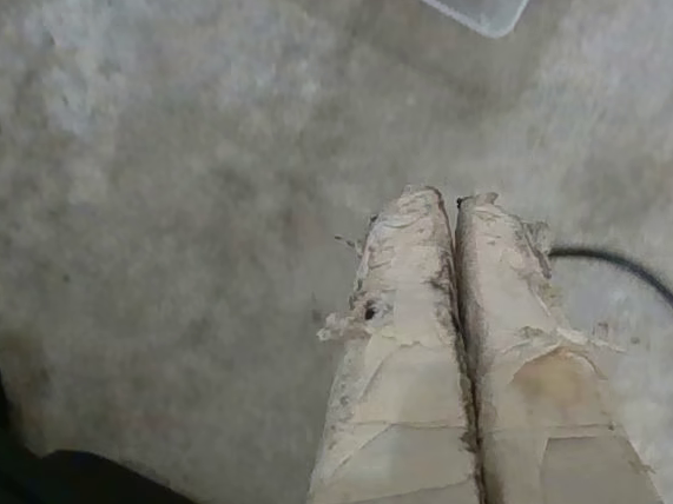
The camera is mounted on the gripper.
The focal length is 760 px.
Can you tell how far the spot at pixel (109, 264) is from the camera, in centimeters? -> Close to 52.4 cm.
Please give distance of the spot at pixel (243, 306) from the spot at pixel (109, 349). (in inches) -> Roughly 4.0 in in a straight line.
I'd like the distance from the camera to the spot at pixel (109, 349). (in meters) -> Depth: 0.535 m.
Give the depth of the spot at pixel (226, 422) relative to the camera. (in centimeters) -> About 53.5 cm.
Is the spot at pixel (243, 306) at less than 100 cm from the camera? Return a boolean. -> True
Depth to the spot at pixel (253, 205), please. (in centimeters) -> About 50.5 cm from the camera.
